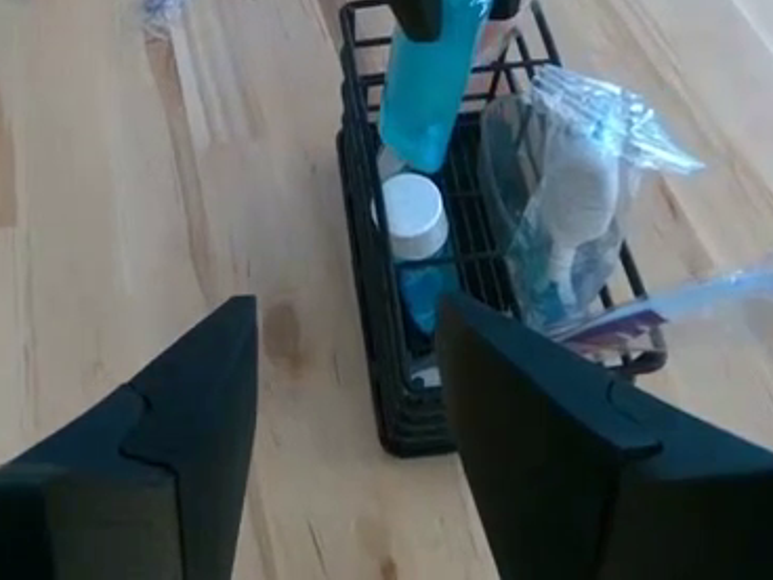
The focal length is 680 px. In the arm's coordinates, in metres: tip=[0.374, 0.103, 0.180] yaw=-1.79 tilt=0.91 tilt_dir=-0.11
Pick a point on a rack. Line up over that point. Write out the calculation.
Rack: at (416, 402)
Spot straight below the gripper: (382, 488)
Offset right in the image: about 0.015 m
Offset up in the image: about 0.025 m
Image right, in the arm's axes = (cos(yaw), sin(yaw)) = (cos(-1.79), sin(-1.79)) = (-0.217, -0.976)
Image up, in the arm's axes = (-sin(yaw), cos(yaw)) = (0.976, -0.217)
Move = offset right * image right + offset up * image up = 0.015 * (-0.217, -0.976) + 0.025 * (0.976, -0.217) = (0.021, -0.020) m
Goal = tip + move = (0.374, 0.103) + (0.021, -0.020) = (0.395, 0.083) m
Length of the move = sqrt(0.021^2 + (-0.020)^2) = 0.029 m
Lined up to begin with (within 0.02 m)? 0.029 >= 0.02, so no
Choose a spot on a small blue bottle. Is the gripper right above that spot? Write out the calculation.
Small blue bottle: at (431, 64)
Spot straight below the gripper: (382, 488)
Offset right in the image: about 0.022 m
Offset up in the image: about 0.089 m
Image right, in the arm's axes = (cos(yaw), sin(yaw)) = (cos(-1.79), sin(-1.79)) = (-0.217, -0.976)
Image up, in the arm's axes = (-sin(yaw), cos(yaw)) = (0.976, -0.217)
Move = offset right * image right + offset up * image up = 0.022 * (-0.217, -0.976) + 0.089 * (0.976, -0.217) = (0.082, -0.041) m
Goal = tip + move = (0.374, 0.103) + (0.082, -0.041) = (0.456, 0.062) m
Length of the move = sqrt(0.082^2 + (-0.041)^2) = 0.092 m
Lined up (within 0.02 m)? 0.092 >= 0.02, so no
